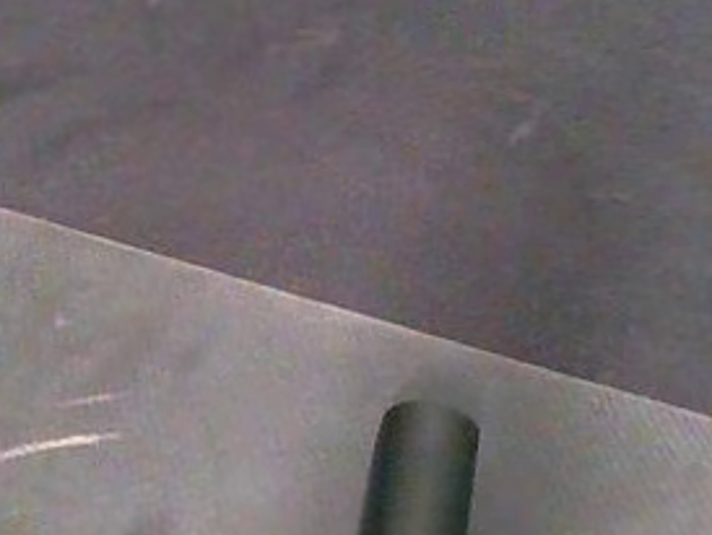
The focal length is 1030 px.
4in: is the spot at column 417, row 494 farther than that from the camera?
yes
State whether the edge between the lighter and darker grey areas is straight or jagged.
The edge is straight.
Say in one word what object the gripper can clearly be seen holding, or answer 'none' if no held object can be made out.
None
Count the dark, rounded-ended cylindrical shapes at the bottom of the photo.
Just one
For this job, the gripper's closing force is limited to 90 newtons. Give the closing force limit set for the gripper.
90 newtons
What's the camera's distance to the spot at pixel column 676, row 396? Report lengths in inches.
9
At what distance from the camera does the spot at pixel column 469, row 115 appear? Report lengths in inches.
11
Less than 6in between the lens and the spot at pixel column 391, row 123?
no
